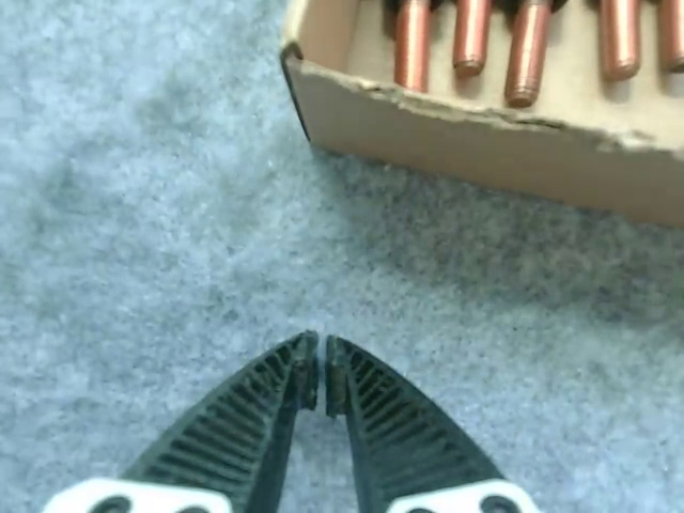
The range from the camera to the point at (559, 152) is 104 millimetres.
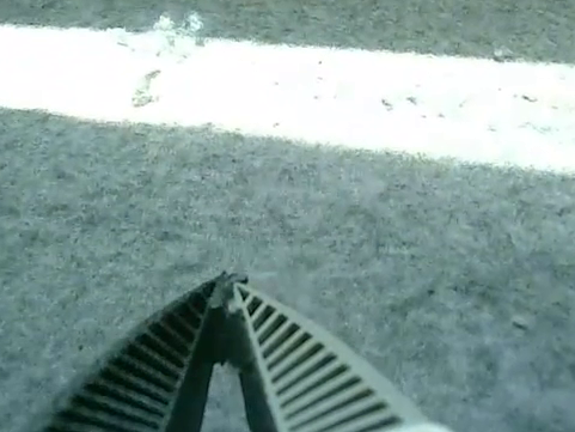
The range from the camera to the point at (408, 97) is 272 millimetres.
